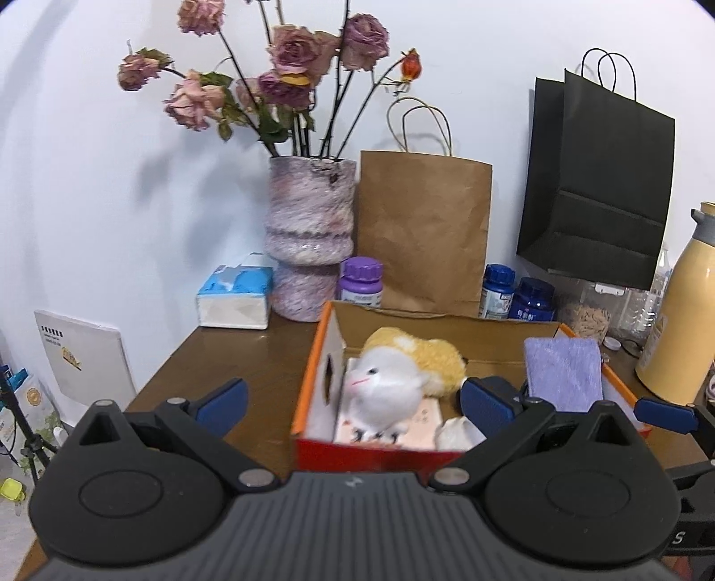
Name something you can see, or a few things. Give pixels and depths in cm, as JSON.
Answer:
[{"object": "cup", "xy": [454, 436], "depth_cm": 23.9}, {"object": "tissue box", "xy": [235, 297], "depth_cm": 43.4}, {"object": "white plush toy", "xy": [384, 389], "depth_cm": 23.5}]

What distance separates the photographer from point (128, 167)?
1.707ft

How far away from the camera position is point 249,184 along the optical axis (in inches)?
20.95

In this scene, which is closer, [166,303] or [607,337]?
[607,337]

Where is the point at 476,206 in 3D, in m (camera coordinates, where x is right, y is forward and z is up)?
(0.178, 0.456, 0.135)

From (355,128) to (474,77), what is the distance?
0.22 m

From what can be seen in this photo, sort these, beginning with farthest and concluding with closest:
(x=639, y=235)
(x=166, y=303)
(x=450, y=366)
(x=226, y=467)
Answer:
(x=166, y=303), (x=639, y=235), (x=450, y=366), (x=226, y=467)

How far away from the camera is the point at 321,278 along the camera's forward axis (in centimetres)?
47.6

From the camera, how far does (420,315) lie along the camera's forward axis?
403 millimetres

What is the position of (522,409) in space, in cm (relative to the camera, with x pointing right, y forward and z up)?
(5.3, 9.3, -3.6)

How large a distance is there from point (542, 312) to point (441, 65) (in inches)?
17.44

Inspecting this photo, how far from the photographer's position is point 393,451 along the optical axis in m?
0.19

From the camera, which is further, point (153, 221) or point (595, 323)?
point (153, 221)

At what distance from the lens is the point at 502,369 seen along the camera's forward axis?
0.41 m

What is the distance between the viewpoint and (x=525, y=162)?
1.590ft

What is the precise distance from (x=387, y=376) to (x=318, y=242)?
24.7cm

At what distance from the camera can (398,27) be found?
0.41m

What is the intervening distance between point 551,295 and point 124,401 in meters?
1.06
